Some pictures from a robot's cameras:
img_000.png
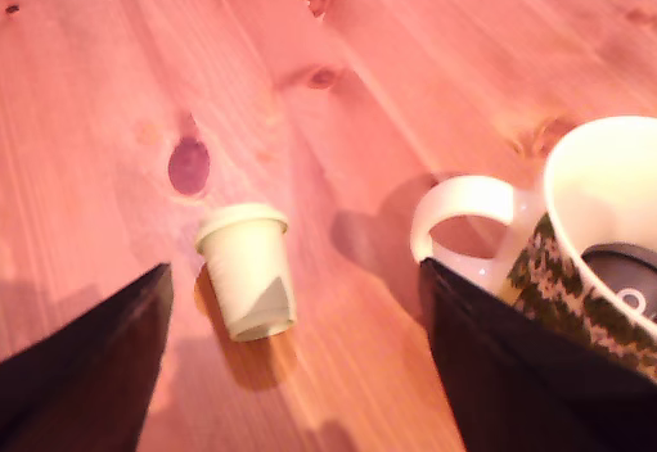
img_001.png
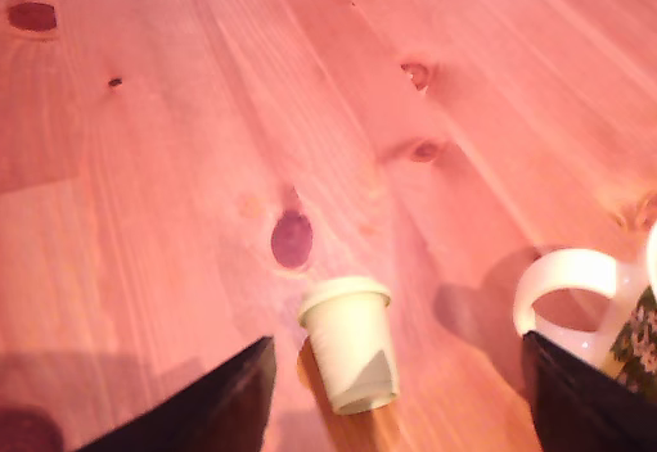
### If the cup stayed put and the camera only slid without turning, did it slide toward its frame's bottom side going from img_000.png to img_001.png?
No

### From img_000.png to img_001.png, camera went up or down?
Up

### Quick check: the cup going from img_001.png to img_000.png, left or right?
Left

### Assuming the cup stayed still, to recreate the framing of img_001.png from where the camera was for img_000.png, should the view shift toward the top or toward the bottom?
Toward the top

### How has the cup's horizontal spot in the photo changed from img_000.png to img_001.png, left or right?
Right

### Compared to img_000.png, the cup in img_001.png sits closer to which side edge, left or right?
Right

